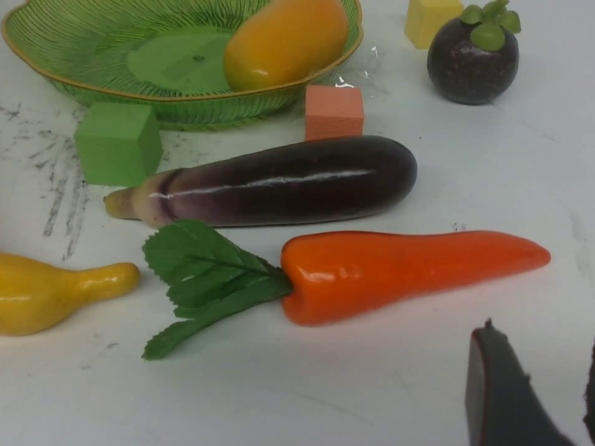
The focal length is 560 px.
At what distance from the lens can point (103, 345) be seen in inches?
10.01

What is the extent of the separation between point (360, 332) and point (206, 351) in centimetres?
7.1

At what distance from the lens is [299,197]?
0.293 metres

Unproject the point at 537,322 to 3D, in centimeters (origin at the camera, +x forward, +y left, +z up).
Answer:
(26.6, -11.6, -4.8)

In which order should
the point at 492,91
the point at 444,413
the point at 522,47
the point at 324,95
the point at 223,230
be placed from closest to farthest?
the point at 444,413 < the point at 223,230 < the point at 324,95 < the point at 492,91 < the point at 522,47

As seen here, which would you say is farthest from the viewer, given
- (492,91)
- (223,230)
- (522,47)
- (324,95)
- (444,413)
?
(522,47)

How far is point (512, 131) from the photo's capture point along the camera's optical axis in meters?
0.387

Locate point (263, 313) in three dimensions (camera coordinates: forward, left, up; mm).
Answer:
(268, 16, -43)

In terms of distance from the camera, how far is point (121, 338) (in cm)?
25.7

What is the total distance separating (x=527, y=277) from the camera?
0.943 feet

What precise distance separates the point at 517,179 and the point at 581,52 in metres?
0.205

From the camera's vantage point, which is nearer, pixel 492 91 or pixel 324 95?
pixel 324 95

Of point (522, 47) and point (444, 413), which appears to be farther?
point (522, 47)

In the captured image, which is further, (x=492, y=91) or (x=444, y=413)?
(x=492, y=91)

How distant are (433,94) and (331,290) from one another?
0.236 m

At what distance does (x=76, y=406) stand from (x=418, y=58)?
363mm

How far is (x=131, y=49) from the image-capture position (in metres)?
0.455

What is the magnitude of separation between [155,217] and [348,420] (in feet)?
0.472

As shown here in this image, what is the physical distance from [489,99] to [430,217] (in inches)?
5.39

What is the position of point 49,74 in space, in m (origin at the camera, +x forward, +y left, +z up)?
(0.356, 0.150, 0.090)

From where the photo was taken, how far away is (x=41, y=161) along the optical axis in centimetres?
35.0

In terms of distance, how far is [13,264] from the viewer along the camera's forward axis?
24.9 cm

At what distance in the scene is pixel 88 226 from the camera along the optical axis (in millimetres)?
310
